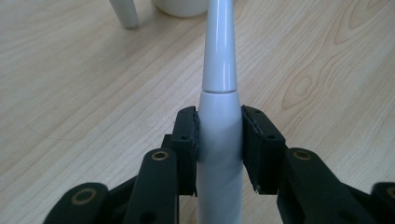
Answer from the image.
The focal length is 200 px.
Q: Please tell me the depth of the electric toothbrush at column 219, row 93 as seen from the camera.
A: roughly 3.6 inches
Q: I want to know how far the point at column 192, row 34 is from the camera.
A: roughly 7.9 inches
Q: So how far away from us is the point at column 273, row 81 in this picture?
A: roughly 7.6 inches
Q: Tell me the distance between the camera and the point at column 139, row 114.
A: roughly 6.9 inches
